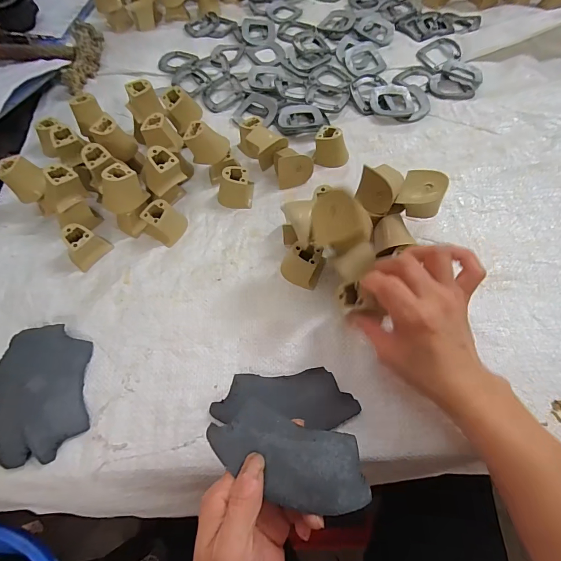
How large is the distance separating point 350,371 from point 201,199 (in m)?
0.28

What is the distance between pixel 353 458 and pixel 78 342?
286mm

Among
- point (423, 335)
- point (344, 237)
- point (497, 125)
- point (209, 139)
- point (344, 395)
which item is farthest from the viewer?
point (497, 125)

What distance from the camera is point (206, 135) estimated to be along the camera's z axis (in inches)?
16.24

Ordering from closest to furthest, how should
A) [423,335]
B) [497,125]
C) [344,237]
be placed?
[423,335]
[344,237]
[497,125]

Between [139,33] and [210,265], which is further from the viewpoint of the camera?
[139,33]

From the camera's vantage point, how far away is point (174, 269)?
397 millimetres

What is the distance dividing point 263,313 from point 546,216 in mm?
346

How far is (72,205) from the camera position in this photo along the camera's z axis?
1.328ft

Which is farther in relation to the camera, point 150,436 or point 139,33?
point 139,33

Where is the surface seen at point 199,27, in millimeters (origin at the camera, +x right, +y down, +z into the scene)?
(-147, -462, 638)

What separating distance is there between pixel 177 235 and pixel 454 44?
0.54m

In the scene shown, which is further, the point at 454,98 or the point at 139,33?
the point at 139,33

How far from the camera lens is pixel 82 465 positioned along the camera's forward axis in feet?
0.99

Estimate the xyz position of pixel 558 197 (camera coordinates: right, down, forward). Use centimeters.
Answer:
(33.2, -9.9, 41.6)

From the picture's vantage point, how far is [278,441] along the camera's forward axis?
236 mm

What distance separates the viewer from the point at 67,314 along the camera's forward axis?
37.6cm

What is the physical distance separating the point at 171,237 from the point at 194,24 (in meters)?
0.48

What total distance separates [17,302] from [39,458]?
0.18 metres

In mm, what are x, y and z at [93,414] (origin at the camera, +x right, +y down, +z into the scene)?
(-171, 123, 321)

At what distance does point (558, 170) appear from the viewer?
1.428ft

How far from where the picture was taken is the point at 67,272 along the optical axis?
407 mm

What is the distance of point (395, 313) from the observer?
0.26 m
